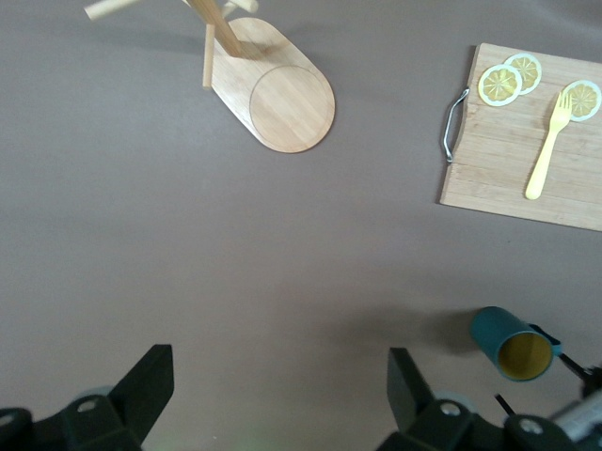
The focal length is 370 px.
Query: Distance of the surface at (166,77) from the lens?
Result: 0.555 meters
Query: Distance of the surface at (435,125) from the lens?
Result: 0.561 meters
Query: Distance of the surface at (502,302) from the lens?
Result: 0.612 meters
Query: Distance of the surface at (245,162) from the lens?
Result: 0.576 meters
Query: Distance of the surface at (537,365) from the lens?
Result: 0.539 meters
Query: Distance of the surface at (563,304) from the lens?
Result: 0.612 meters
